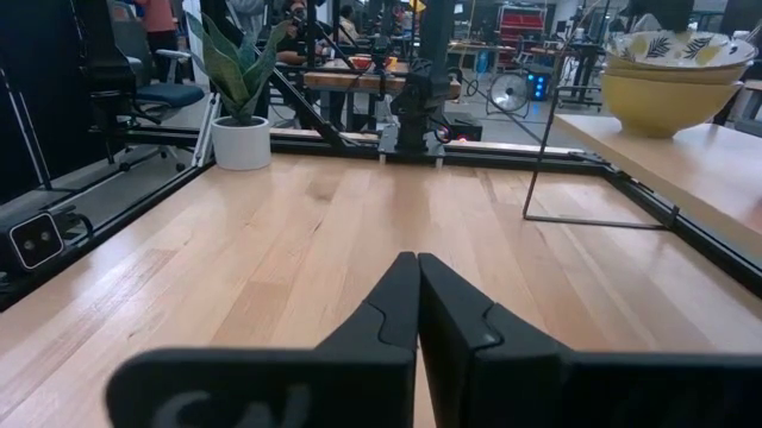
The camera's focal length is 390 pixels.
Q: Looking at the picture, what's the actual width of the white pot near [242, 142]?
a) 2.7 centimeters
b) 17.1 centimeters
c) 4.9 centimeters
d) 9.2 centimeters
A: d) 9.2 centimeters
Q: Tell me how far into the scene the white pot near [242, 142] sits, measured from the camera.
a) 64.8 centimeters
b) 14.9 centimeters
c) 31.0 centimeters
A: a) 64.8 centimeters
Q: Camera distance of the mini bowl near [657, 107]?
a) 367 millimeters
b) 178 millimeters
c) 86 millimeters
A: a) 367 millimeters
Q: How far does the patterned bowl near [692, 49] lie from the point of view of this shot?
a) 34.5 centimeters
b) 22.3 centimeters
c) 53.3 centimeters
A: a) 34.5 centimeters
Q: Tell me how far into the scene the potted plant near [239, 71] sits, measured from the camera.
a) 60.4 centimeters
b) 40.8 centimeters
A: a) 60.4 centimeters
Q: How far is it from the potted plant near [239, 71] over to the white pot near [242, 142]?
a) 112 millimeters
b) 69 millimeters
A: a) 112 millimeters
